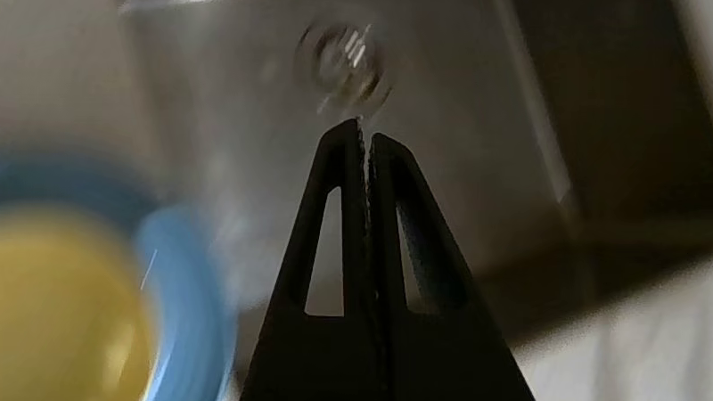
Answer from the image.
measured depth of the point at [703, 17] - 557 mm
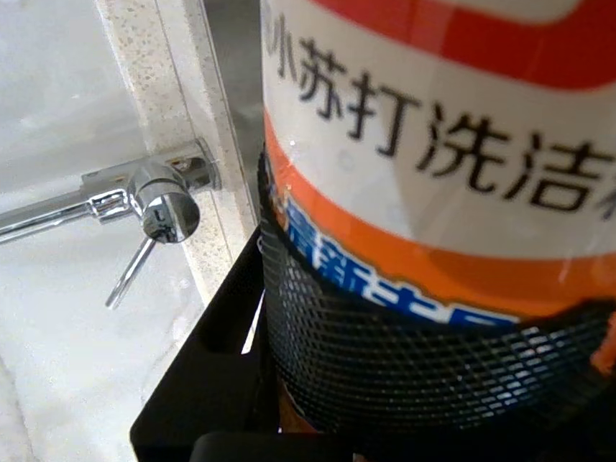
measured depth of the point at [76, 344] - 530 mm
